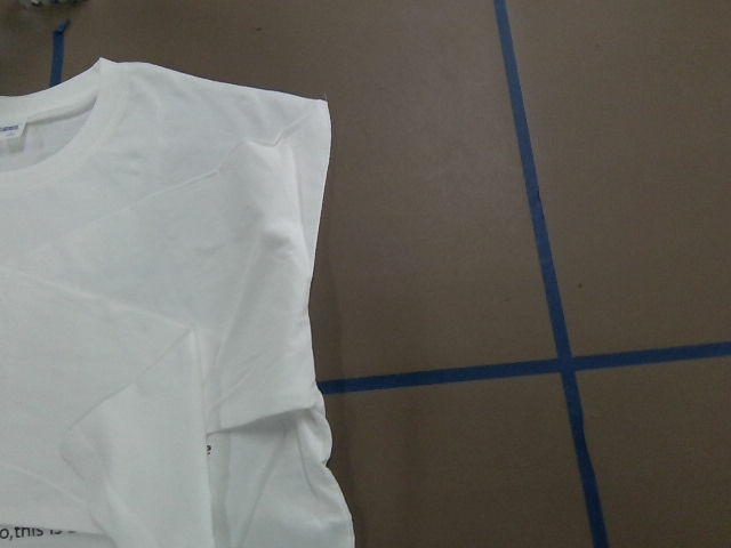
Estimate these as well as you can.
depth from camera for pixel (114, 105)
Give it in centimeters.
45.9 cm.
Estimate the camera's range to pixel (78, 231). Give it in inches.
16.9 in.
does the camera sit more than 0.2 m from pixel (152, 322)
Yes.
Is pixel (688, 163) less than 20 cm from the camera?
No.
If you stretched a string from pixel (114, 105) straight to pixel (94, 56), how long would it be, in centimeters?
5.8 cm.
